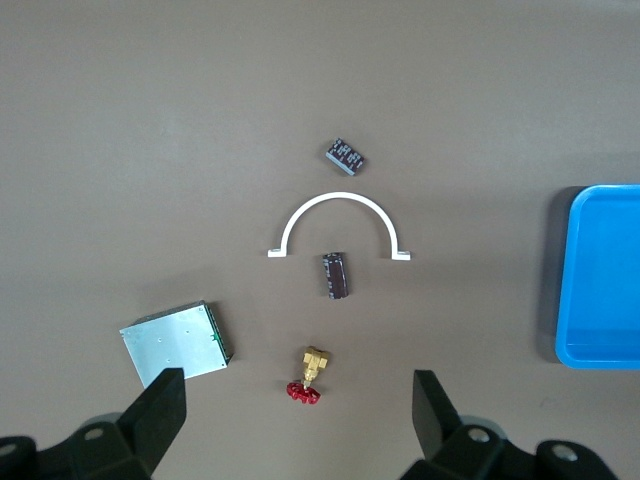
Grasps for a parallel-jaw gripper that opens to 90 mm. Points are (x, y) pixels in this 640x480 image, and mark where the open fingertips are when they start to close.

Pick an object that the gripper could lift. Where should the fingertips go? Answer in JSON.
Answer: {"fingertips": [[320, 276], [351, 271]]}

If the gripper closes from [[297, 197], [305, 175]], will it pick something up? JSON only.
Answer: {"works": false, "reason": "misses"}

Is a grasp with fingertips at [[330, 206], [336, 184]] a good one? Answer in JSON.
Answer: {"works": true}

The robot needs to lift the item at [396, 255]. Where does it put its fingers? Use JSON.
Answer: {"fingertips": [[340, 184], [340, 205]]}

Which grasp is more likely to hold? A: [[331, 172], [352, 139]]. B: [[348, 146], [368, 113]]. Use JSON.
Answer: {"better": "A", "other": "finger_hits_object"}

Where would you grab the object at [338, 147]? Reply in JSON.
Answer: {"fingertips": [[333, 172], [355, 143]]}

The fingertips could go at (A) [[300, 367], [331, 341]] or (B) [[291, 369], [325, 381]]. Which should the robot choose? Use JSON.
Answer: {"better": "B", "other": "slips"}

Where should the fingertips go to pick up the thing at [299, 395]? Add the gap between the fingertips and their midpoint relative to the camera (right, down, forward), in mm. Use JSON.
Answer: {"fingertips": [[296, 366], [322, 375]], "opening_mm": 41, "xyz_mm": [-21, 191, 583]}

